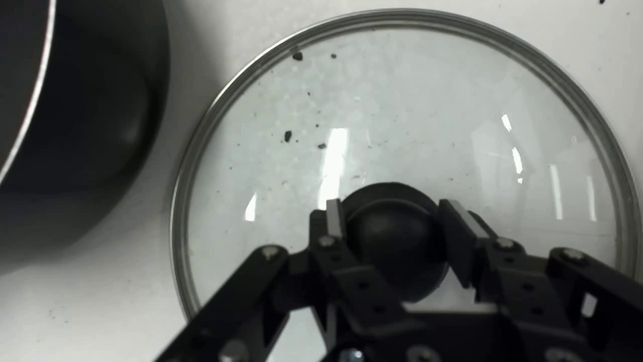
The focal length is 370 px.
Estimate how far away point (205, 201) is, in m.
0.226
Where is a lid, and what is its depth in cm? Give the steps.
Location: (405, 96)
Edges: (180, 173), (611, 133)
Size in pixels = sqrt((611 - 180)^2 + (173 - 133)^2) = 433 px
Real size: about 24.0 cm
Depth = focal length * real size / size in pixels = 370 * 24.0 / 433 = 20.5 cm
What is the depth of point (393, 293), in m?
0.094
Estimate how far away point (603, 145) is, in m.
0.193
